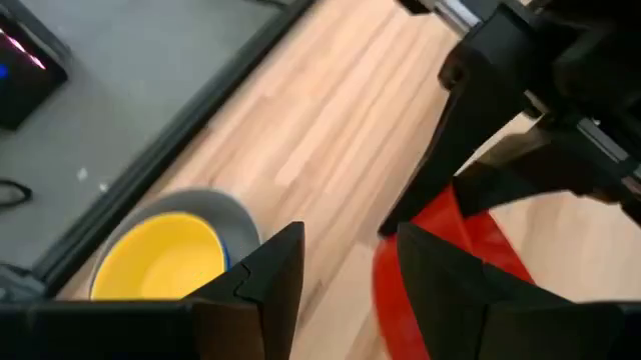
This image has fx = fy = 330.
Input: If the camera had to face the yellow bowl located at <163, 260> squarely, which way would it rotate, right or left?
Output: Left.
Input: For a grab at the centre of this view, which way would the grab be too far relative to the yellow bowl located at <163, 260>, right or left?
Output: Right.
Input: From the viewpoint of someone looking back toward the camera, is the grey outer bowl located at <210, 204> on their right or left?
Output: Right.
